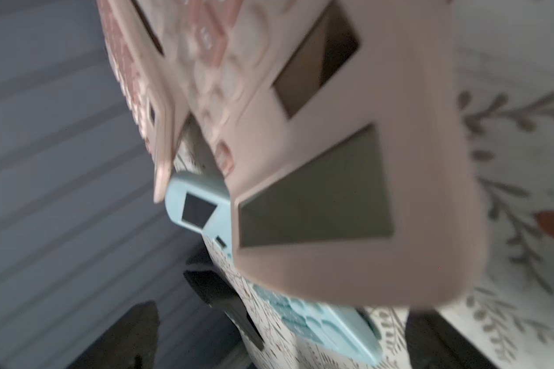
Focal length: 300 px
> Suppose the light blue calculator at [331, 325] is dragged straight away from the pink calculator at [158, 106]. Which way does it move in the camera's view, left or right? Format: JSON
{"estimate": "right"}
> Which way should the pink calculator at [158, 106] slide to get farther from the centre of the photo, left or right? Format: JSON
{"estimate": "left"}
